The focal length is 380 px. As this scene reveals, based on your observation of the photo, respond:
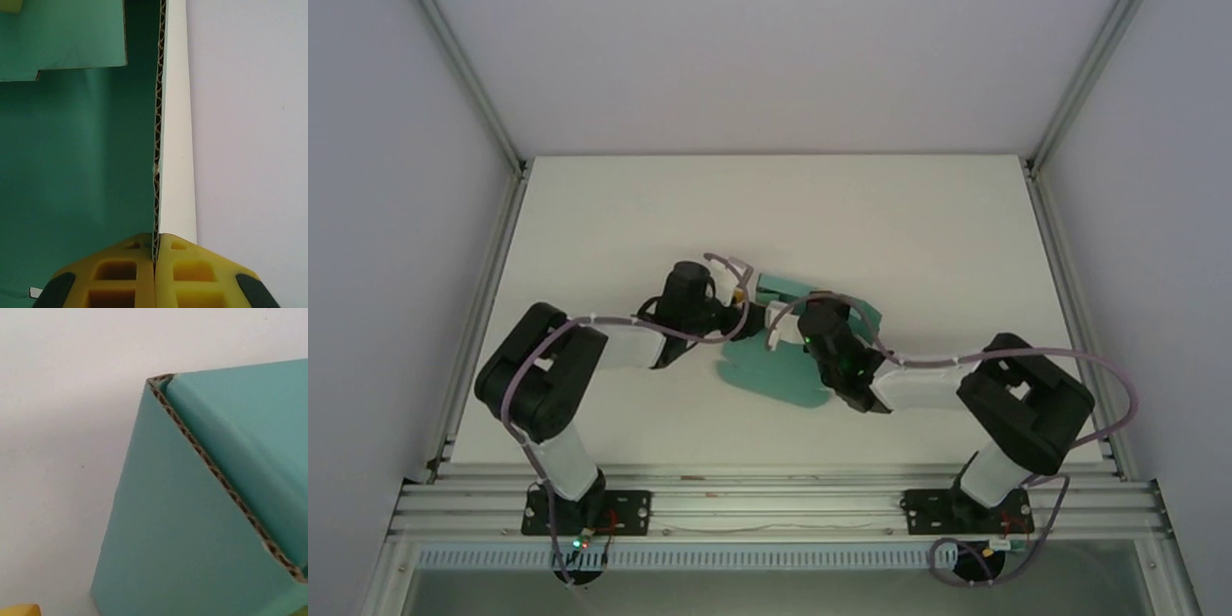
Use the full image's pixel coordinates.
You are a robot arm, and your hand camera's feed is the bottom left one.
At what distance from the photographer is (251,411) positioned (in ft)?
0.209

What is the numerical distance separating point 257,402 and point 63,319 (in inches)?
6.93

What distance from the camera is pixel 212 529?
65 millimetres

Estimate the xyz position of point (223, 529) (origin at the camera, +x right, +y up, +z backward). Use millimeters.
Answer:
(11, -11, -63)

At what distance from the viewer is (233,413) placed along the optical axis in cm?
6.2

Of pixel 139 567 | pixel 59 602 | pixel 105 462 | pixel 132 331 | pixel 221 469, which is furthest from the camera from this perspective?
pixel 132 331

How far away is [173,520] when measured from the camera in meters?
0.076

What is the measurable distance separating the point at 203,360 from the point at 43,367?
9.2 centimetres

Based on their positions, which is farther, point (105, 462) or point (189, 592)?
point (105, 462)

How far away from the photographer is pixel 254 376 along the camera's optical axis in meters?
0.073

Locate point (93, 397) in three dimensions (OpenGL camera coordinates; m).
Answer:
(-0.030, 0.031, -0.190)

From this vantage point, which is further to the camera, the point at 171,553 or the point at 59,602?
the point at 59,602

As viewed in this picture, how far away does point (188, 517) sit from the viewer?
0.070 meters

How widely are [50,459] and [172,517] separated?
4.03 inches

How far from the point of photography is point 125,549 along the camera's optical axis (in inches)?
3.91

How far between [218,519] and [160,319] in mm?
198

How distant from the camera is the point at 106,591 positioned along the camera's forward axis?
121 mm

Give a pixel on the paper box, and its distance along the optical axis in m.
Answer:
(182, 569), 0.077 m
